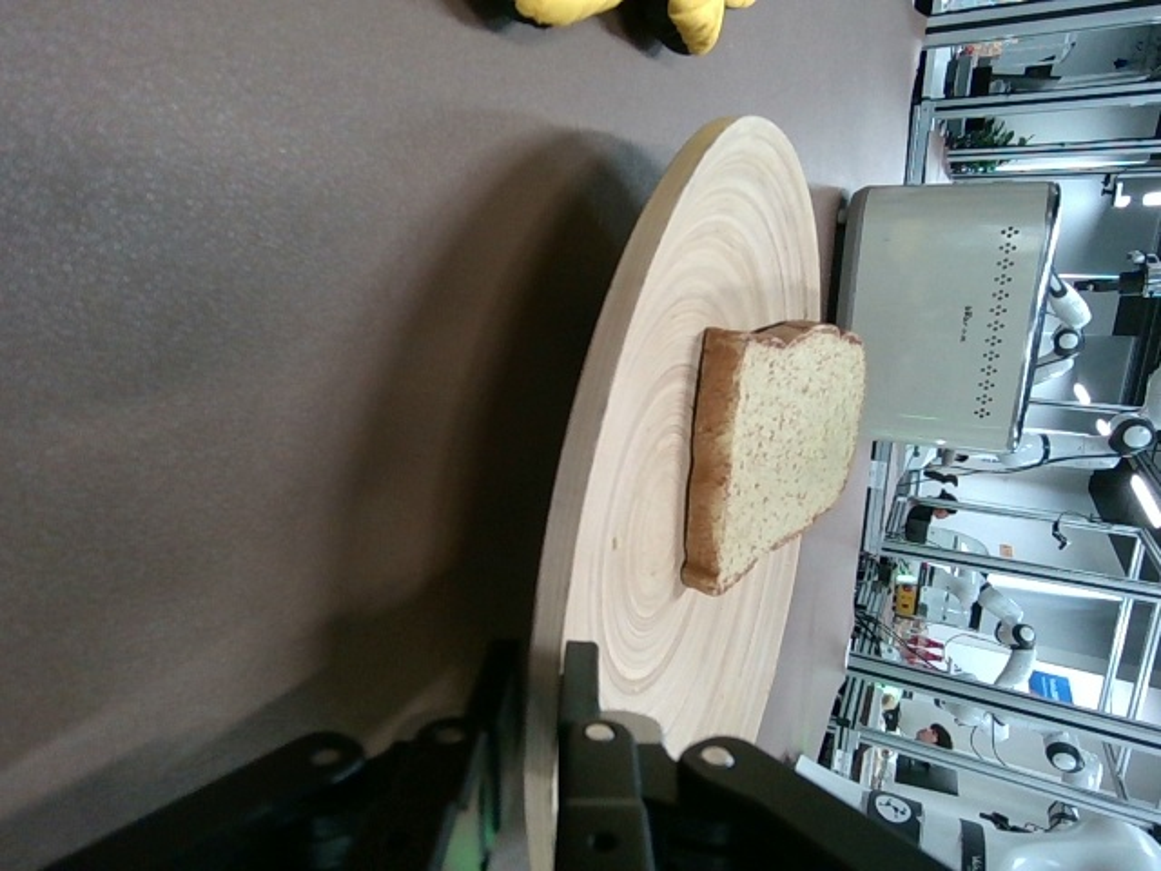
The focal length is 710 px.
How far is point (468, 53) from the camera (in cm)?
16.6
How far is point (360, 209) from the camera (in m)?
0.14
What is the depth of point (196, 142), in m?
0.11
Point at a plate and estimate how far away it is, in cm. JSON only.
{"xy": [635, 545], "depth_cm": 26.0}
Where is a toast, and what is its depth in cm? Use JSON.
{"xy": [773, 454], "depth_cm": 32.2}
